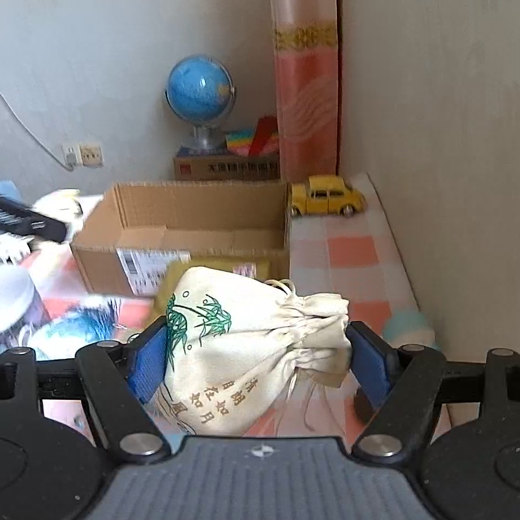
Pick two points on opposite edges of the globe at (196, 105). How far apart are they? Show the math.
Real size ≈ 18.7 cm
Endpoints: (176, 114), (234, 89)
Apparent size = √((234 − 176)² + (114 − 89)²) = 63 px
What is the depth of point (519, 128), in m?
0.196
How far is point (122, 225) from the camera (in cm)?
51.5
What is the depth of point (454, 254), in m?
0.303
